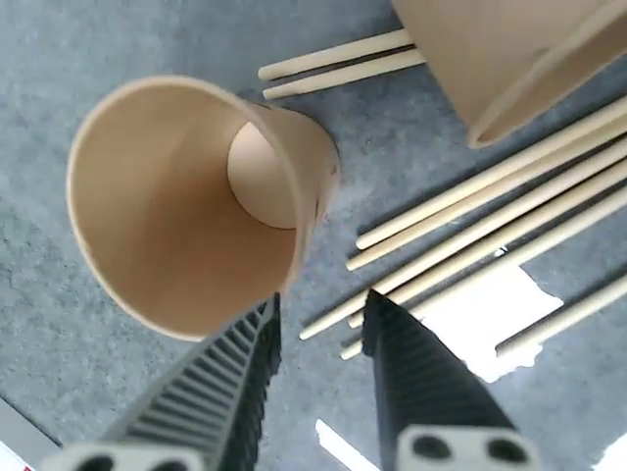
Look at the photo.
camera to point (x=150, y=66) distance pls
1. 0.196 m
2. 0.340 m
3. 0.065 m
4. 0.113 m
1
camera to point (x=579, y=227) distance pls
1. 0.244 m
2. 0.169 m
2
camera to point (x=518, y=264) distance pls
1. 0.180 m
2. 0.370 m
1
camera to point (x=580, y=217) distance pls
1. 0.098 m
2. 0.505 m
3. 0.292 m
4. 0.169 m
4
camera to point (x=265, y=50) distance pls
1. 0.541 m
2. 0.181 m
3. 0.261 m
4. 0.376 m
2
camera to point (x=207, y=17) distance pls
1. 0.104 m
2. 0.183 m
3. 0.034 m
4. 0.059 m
2
